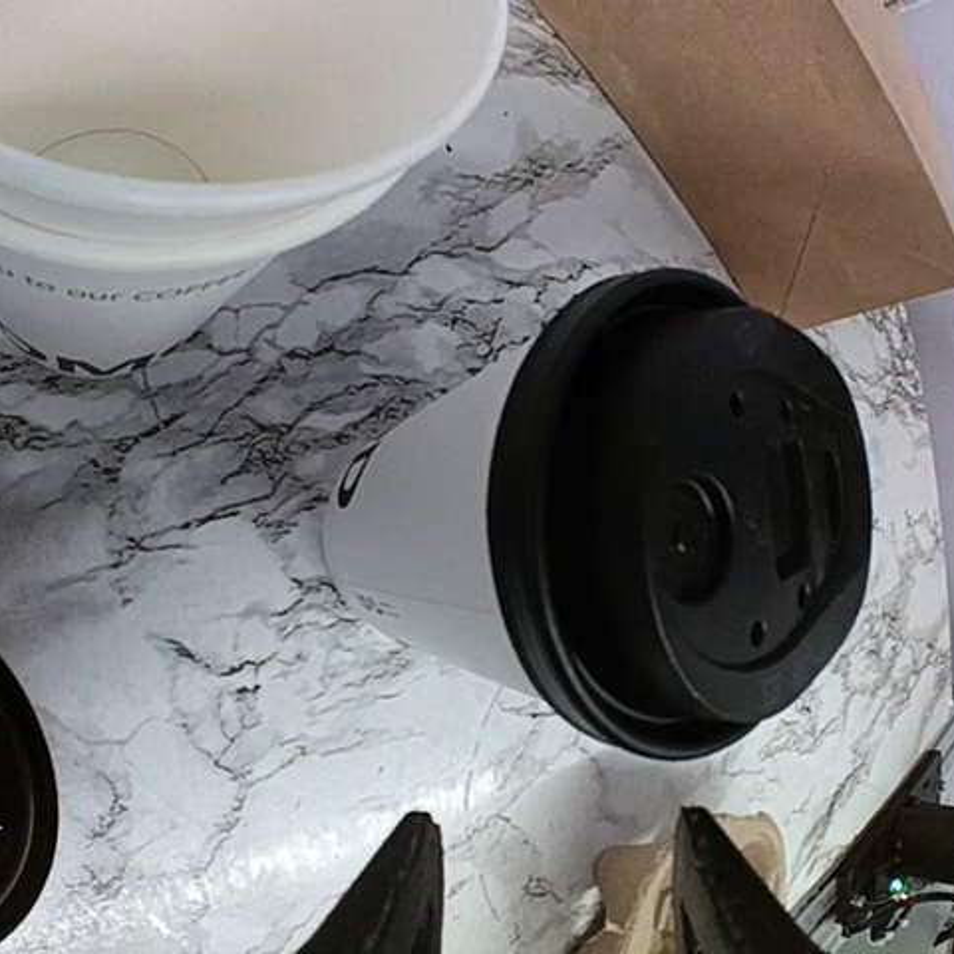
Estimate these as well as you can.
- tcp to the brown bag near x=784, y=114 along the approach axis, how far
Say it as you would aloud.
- twenty-four centimetres
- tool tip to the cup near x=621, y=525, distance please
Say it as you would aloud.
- five centimetres
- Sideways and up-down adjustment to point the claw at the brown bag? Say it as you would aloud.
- ten centimetres right; thirteen centimetres up
